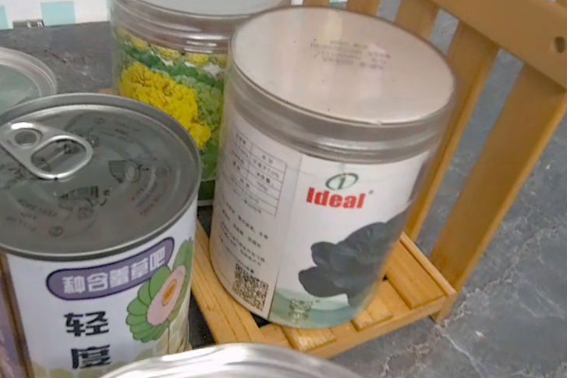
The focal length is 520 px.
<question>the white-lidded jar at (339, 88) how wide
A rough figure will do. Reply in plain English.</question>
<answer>Just about 71 millimeters.</answer>
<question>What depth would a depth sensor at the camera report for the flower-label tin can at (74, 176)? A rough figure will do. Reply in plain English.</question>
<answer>The flower-label tin can at (74, 176) sits about 159 millimeters away.</answer>
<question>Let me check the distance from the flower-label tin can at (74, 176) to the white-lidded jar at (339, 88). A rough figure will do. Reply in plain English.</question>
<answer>90 millimeters or so.</answer>
